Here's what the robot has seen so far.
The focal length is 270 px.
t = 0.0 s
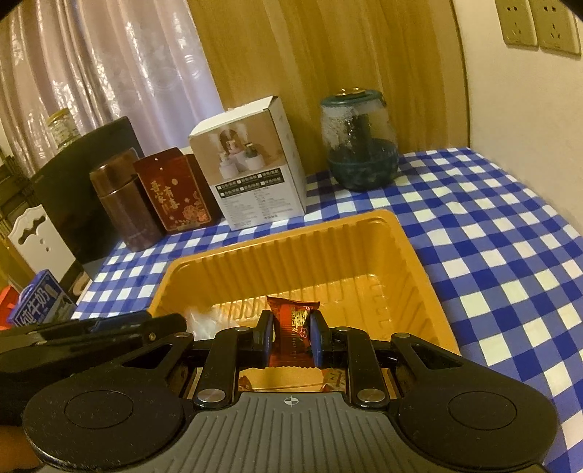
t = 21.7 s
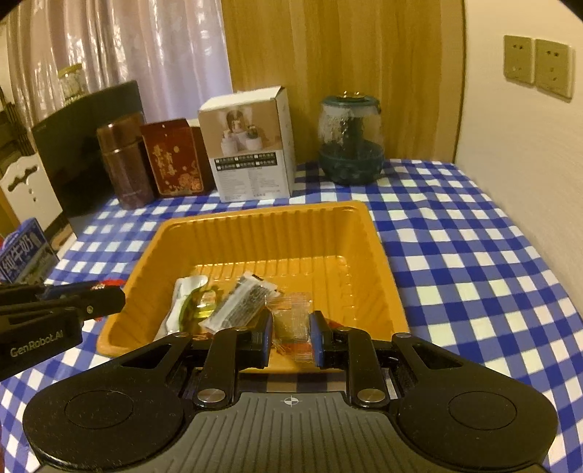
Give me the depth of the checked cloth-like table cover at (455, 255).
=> 33.6 centimetres
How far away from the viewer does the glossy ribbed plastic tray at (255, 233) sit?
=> 34.9 centimetres
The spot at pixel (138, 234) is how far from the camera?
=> 44.5 centimetres
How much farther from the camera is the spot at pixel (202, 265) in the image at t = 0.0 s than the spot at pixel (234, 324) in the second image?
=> 4.7 centimetres
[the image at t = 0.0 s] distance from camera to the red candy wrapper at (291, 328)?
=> 13.5 centimetres
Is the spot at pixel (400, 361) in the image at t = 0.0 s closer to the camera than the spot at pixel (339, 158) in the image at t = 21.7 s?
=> Yes
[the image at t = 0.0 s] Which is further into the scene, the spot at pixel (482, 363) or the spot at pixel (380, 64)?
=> The spot at pixel (380, 64)
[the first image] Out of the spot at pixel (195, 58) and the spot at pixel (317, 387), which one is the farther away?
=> The spot at pixel (195, 58)
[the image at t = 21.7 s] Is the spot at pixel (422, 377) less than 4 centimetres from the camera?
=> No
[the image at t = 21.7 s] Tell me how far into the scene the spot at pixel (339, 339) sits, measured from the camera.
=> 9.4 centimetres
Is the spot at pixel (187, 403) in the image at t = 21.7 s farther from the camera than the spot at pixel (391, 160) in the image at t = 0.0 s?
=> No
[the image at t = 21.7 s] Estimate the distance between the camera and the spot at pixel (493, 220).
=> 38.6 centimetres
